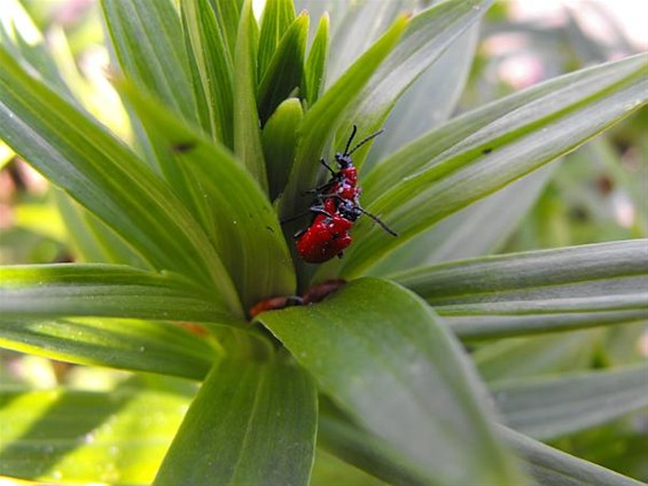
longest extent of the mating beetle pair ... 0.012 meters.
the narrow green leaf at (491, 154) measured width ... 0.007 meters.
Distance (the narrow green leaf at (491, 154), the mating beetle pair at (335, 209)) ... 0.014 meters.
